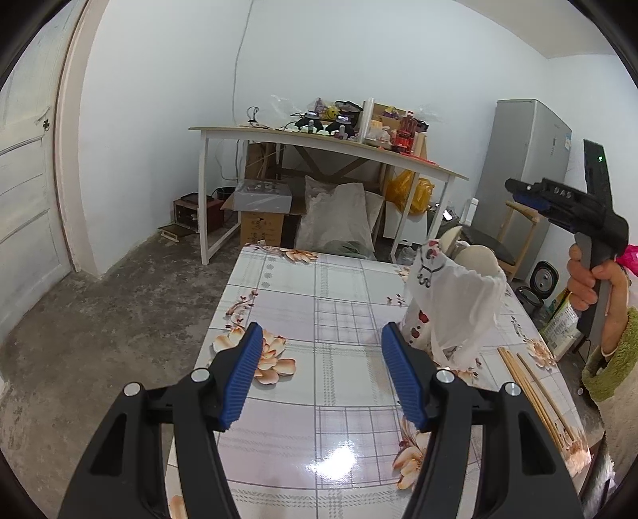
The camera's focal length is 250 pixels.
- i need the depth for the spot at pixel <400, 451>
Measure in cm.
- 20.1 cm.
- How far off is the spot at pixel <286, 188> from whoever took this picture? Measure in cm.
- 128.5 cm.
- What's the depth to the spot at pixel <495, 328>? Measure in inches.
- 16.1 in.
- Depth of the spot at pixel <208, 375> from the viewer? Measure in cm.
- 7.3 cm.
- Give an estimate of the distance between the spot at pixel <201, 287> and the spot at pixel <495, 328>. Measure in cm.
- 114.3 cm.
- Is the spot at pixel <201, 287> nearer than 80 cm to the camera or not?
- No.
